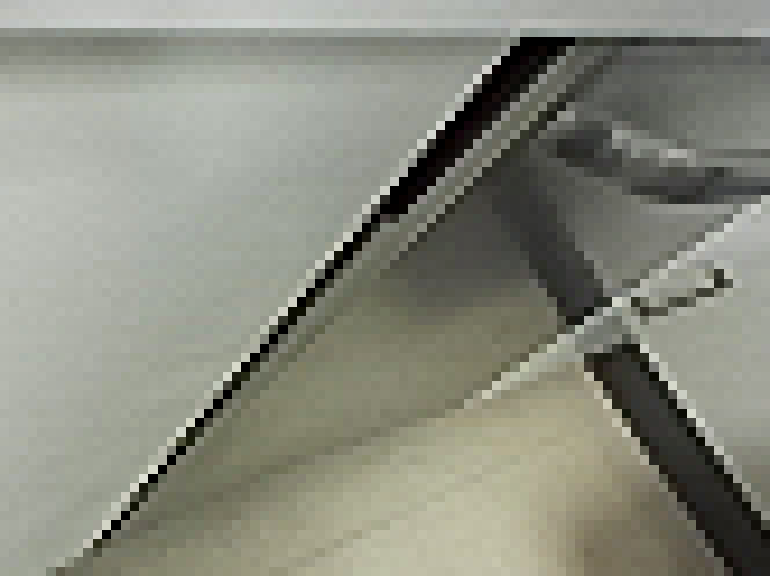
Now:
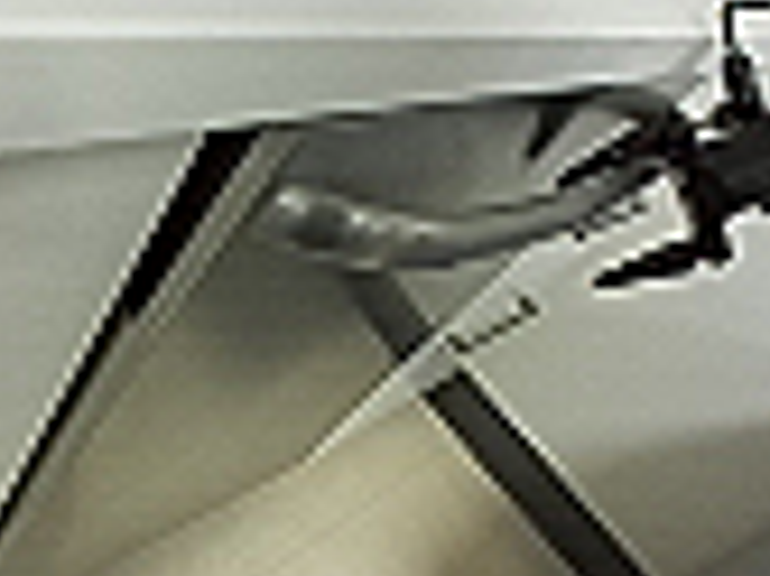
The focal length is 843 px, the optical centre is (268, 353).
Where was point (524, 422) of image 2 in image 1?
[691, 403]
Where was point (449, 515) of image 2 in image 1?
[599, 484]
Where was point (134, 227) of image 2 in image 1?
[422, 127]
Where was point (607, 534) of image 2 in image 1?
[765, 530]
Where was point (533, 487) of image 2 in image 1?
[691, 472]
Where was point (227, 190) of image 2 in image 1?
[519, 101]
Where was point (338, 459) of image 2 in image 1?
[492, 412]
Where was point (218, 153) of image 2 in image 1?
[517, 64]
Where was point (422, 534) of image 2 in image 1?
[568, 498]
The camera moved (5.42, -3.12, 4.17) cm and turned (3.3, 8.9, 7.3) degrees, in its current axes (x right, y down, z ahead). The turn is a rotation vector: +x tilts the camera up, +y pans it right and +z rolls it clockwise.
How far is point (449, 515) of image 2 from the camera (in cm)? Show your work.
In image 1: (599, 484)
Lens distortion: small
Corrected for the turn = (599, 484) rotated by (-3.3, -8.9, -7.3) degrees = (474, 493)
Shift in x = 474 - 449 = 25 px
Pixels from centre = 474 - 268 = 206 px
Depth = (focal length * move right - pixels from centre * move ahead) / shift = (843 * 5.42 - 206 * 4.17) / 25 = (4569.06 - 859.02) / 25 = 3710.04 / 25 = 148.4 cm
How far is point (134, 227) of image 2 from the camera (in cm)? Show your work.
In image 1: (422, 127)
Lens distortion: small
Corrected for the turn = (422, 127) rotated by (-3.3, -8.9, -7.3) degrees = (263, 172)
Shift in x = 263 - 134 = 129 px
Pixels from centre = 263 - 268 = -5 px
Depth = (focal length * move right - pixels from centre * move ahead) / shift = (843 * 5.42 - (-5) * 4.17) / 129 = (4569.06 - (-20.85)) / 129 = 4589.91 / 129 = 35.6 cm
